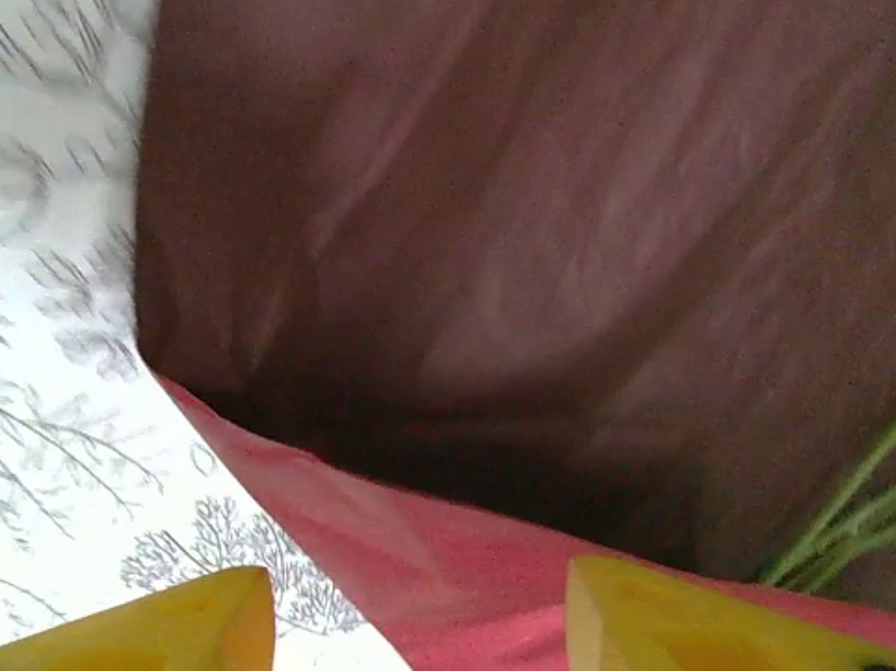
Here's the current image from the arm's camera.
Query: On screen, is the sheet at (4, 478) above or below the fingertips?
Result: In the shot, the sheet at (4, 478) is above the fingertips.
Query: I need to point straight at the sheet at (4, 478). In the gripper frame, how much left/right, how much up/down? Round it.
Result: It's 8 centimeters left and 2 centimeters down.
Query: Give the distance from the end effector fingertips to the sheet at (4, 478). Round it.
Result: About 10 centimeters straight-line.
